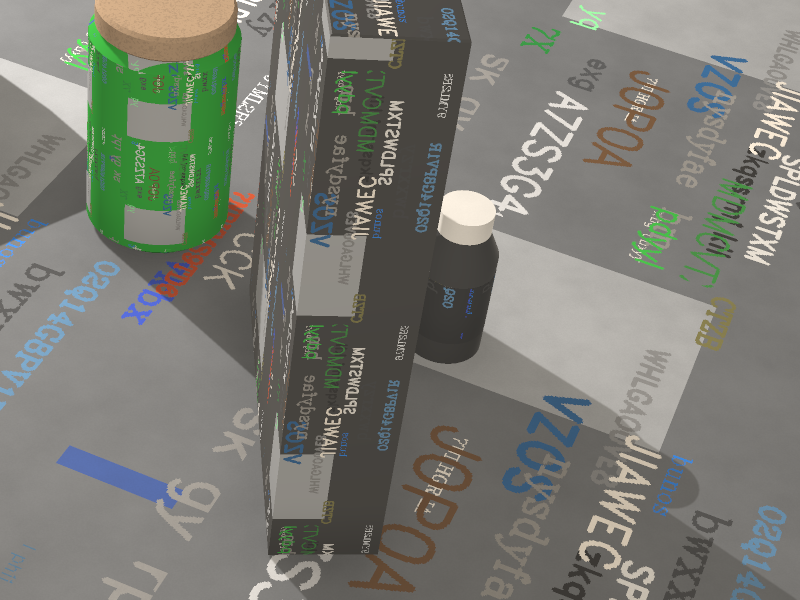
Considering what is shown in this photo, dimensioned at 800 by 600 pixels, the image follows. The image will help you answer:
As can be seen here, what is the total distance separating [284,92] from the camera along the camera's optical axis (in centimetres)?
80.3

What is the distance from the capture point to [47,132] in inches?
41.84

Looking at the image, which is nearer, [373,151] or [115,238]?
[373,151]

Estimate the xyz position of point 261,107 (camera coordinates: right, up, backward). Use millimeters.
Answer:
(-89, 124, -1111)

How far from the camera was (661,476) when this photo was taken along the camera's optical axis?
910 millimetres

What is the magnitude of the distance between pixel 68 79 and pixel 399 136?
0.49 m

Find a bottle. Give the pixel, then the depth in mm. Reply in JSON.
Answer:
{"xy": [459, 279], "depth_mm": 912}

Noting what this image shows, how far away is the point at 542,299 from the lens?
39.55 inches

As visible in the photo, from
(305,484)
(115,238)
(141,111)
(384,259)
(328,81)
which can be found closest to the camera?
(328,81)

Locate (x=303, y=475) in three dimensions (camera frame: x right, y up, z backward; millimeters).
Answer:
(-45, -81, -800)

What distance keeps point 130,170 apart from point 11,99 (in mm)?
176

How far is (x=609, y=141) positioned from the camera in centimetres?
113.2

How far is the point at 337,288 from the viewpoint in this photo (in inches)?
28.52

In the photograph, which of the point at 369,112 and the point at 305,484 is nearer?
the point at 369,112

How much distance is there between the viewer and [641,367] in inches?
38.25

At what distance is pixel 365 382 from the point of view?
764mm

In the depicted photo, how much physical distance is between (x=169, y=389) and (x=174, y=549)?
10.9cm

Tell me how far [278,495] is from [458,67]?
0.25 metres
